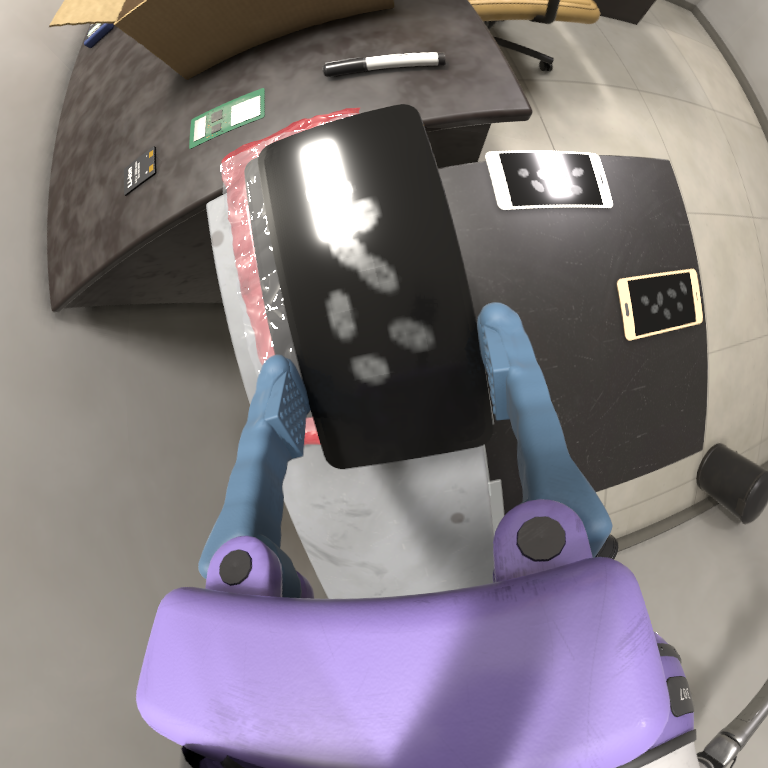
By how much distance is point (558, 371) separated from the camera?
0.35 meters

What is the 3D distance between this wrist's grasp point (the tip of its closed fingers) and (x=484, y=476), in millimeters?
121

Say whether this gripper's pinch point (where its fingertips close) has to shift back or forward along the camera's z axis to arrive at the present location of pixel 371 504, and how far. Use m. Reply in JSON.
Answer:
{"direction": "forward", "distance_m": 0.085}

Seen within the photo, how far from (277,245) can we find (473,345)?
0.09 m

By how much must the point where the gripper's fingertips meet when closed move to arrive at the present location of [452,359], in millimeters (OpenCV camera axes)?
(26, 0, -5)

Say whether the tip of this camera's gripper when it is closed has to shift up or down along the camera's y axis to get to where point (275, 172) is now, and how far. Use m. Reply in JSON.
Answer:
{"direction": "up", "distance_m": 0.085}

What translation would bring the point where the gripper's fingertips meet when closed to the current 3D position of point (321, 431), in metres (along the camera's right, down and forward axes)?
(-0.029, 0.031, 0.008)

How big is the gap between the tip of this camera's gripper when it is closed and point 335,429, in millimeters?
39

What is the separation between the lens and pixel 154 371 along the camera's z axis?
2.167 ft

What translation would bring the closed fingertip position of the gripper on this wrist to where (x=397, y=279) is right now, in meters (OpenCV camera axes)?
(0.004, -0.031, -0.009)

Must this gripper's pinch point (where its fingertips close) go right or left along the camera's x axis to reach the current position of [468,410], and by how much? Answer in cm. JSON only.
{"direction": "right", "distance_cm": 3.4}

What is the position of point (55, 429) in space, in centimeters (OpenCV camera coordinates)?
(-58.0, 8.0, 36.8)

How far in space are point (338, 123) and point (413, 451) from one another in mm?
152

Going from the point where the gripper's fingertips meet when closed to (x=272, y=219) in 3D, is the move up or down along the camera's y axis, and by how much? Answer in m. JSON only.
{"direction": "up", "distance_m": 0.062}

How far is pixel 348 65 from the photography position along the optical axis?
237 mm

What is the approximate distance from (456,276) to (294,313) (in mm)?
69

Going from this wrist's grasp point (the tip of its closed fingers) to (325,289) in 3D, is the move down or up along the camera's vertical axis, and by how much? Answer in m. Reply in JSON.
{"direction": "up", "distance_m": 0.029}

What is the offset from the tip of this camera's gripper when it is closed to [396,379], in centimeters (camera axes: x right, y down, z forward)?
(0.4, 0.8, -0.1)

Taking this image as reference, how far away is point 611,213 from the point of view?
0.30m

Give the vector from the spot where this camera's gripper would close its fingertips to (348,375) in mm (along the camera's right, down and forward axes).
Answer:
(-16, 7, 1)
